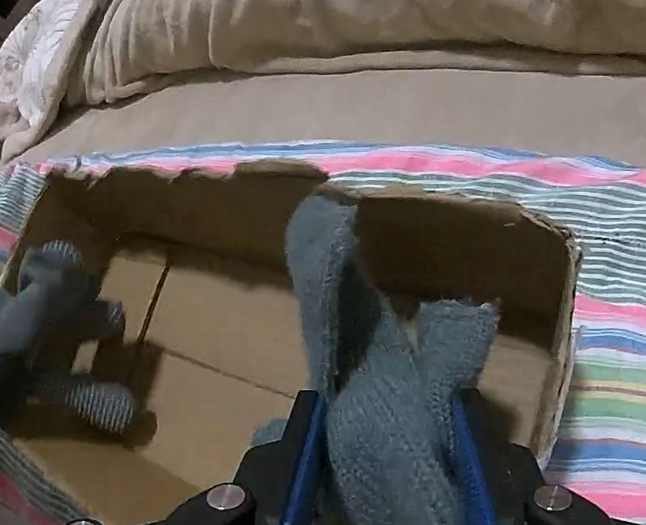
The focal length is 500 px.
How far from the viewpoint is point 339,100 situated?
39.1cm

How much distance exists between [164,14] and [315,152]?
0.307 m

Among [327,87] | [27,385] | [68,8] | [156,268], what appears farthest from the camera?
[68,8]

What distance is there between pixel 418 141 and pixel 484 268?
0.192 meters

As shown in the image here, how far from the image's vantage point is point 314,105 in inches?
15.74

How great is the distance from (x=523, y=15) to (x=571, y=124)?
9.2cm

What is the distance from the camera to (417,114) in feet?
1.136

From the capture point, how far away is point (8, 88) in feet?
2.303

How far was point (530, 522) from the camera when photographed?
0.068 metres

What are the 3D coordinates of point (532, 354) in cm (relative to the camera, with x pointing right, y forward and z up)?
(7.3, 16.0, -3.2)

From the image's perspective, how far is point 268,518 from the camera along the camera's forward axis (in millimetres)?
74

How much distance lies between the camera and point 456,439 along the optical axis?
9.3 centimetres

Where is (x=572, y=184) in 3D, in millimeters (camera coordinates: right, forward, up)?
(121, 220, 40)

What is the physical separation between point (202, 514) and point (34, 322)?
6.33 inches

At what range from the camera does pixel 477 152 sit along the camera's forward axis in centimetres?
25.5

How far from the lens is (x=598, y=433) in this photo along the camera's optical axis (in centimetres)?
14.1

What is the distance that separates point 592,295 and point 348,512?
14.6 centimetres

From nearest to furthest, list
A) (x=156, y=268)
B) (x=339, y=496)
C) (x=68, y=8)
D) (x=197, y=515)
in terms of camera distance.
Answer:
(x=197, y=515) < (x=339, y=496) < (x=156, y=268) < (x=68, y=8)

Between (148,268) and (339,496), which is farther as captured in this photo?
(148,268)

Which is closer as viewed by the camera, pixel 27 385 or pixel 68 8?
pixel 27 385

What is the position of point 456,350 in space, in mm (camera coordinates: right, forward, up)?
(31, 114, -21)

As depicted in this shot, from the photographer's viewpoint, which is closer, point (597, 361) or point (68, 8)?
point (597, 361)

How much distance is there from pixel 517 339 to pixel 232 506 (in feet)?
0.408
